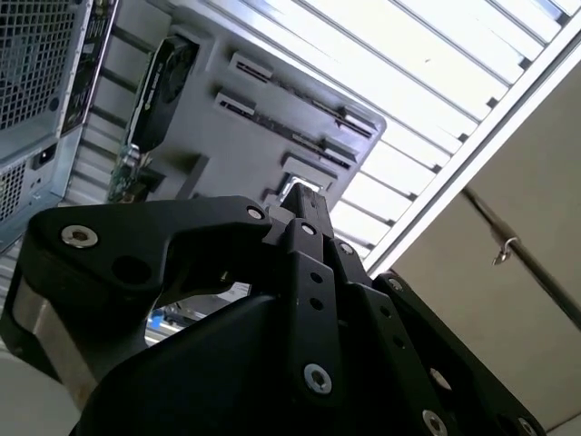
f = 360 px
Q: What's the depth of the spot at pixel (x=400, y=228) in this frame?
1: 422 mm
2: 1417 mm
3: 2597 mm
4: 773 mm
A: 1
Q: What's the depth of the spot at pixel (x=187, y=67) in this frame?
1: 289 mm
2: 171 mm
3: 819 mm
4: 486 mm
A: 1
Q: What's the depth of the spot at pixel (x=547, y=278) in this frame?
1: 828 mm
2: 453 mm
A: 2
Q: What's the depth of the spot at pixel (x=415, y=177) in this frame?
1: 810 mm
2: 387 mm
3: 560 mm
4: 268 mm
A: 2
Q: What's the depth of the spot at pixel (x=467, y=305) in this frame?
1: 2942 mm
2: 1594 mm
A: 2
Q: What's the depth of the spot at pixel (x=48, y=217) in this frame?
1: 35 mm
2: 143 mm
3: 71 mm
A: 3
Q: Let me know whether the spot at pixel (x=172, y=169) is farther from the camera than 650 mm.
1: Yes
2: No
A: 2
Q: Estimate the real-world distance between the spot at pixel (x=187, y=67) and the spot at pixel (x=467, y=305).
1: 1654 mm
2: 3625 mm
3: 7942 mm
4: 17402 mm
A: 1
